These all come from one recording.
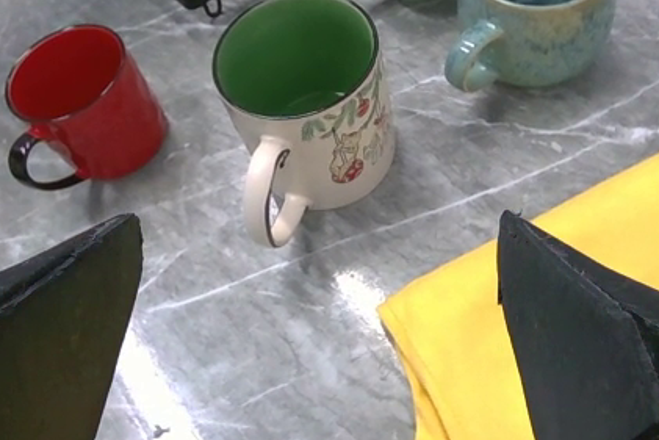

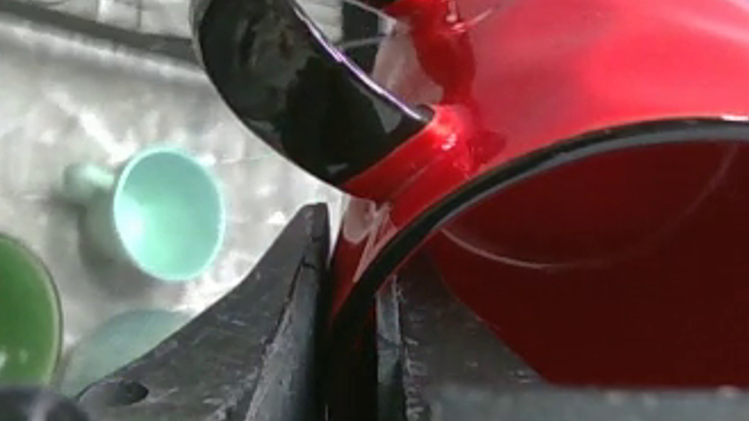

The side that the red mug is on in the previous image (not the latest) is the left.
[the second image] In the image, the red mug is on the right.
